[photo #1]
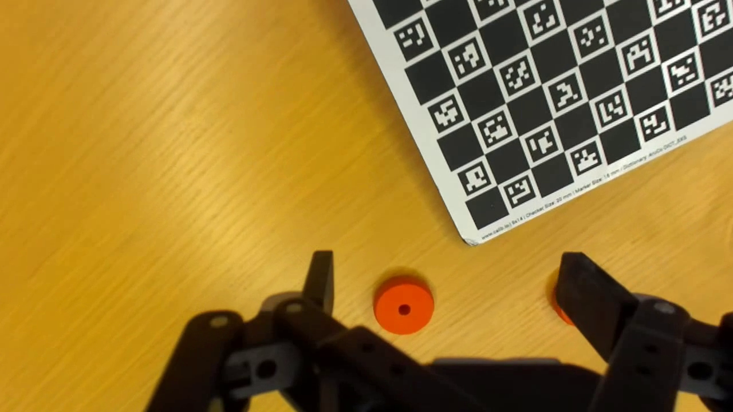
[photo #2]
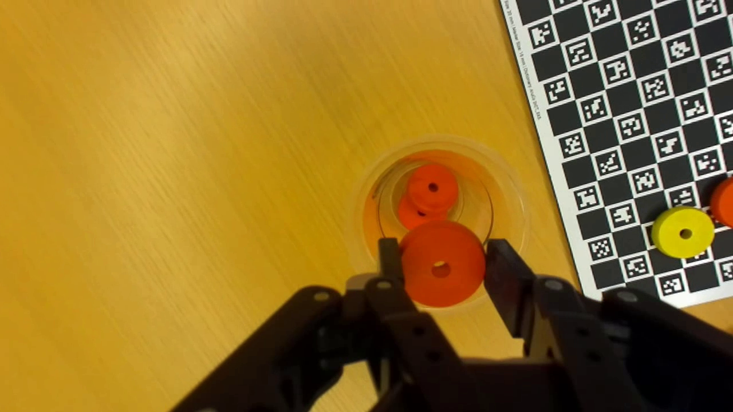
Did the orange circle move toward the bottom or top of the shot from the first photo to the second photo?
top
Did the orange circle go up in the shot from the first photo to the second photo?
yes
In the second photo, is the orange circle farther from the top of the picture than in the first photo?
no
